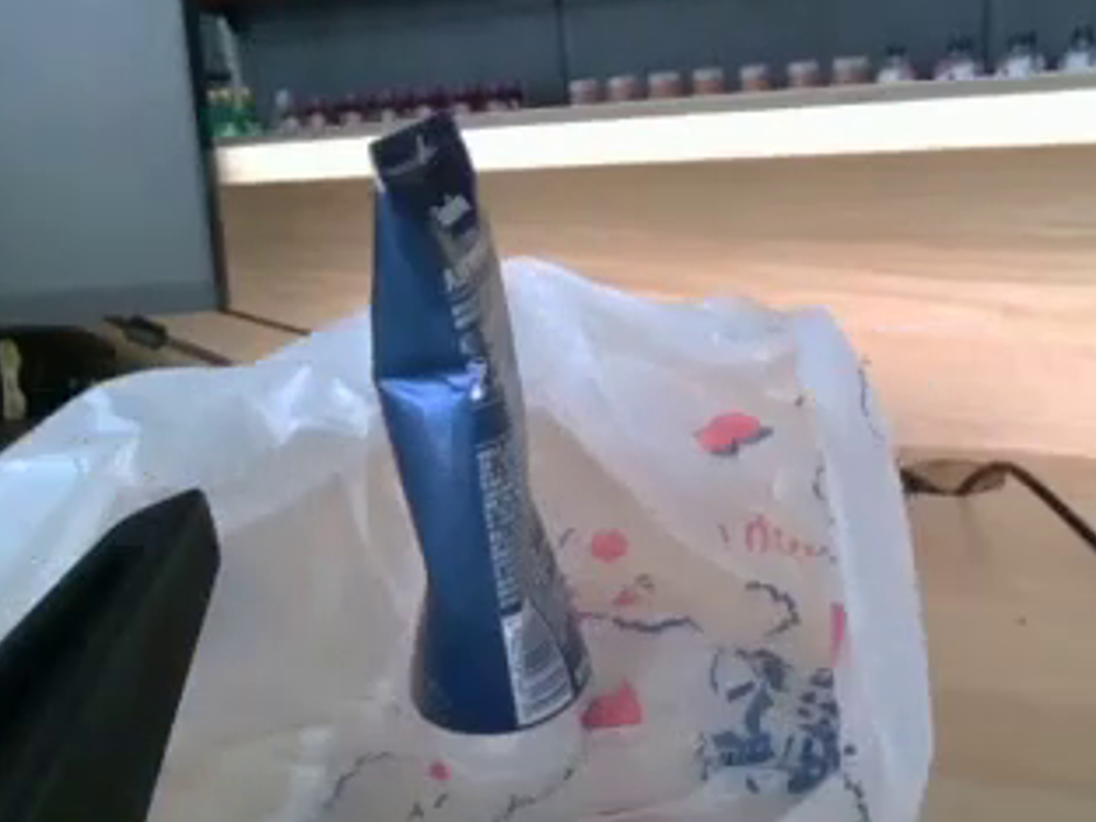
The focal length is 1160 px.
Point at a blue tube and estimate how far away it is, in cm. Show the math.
Position in the image: (502, 669)
Edges: (389, 435), (528, 418)
Span in pixels = sqrt((528 - 389)**2 + (435 - 418)**2) = 140 px
True span ~ 3.7 cm
Distance from the camera = focal length * true span / span in pixels = 1160 * 3.7 / 140 = 30.7 cm
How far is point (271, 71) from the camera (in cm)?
214.3
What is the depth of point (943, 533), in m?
0.49
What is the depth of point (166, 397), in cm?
32.3
